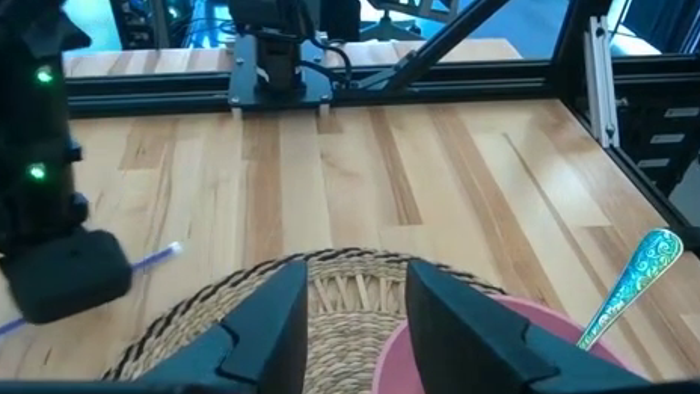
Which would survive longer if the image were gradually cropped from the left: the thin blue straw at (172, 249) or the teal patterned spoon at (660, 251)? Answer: the teal patterned spoon
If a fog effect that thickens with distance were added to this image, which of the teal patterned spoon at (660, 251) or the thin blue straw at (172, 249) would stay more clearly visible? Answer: the teal patterned spoon
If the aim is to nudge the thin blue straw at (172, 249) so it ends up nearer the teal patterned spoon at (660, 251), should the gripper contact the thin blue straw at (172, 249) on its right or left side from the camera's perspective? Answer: left
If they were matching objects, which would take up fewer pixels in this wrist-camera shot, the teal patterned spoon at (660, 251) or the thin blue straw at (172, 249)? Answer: the thin blue straw
